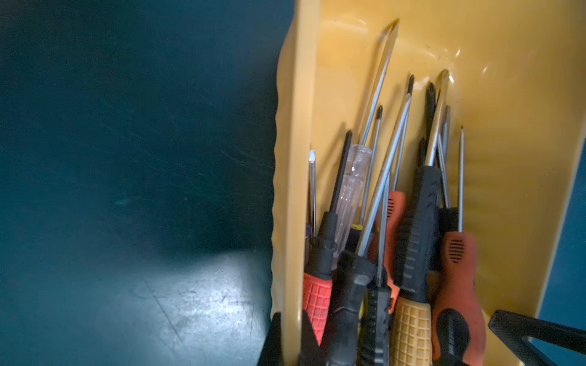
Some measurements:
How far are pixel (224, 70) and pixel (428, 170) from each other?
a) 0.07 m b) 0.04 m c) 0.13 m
c
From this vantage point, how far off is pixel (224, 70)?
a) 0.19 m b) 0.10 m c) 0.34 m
b
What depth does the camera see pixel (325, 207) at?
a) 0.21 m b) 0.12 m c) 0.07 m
b
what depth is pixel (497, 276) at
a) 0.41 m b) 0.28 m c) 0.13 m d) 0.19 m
c
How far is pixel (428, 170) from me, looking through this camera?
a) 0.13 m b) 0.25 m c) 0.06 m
a
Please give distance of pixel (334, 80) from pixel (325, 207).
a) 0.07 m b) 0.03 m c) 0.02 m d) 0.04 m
a
